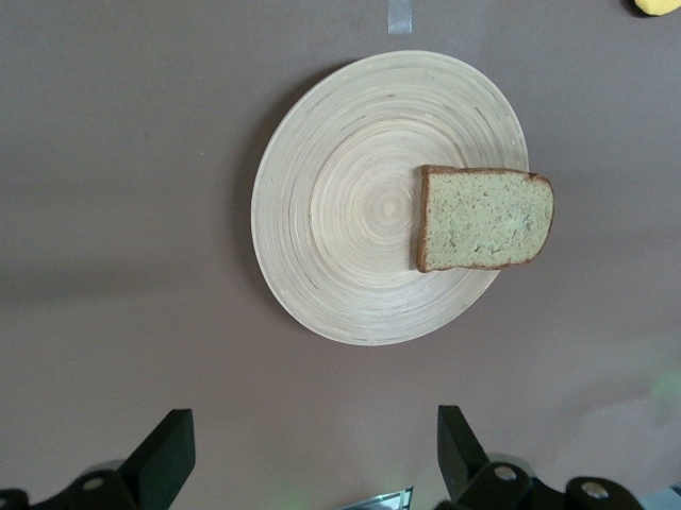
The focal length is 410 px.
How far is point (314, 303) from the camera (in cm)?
42.7
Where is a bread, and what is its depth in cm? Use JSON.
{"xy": [485, 217], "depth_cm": 43.9}
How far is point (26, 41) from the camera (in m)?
0.299
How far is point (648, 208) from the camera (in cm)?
58.9
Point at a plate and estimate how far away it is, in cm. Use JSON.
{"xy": [336, 190], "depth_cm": 41.1}
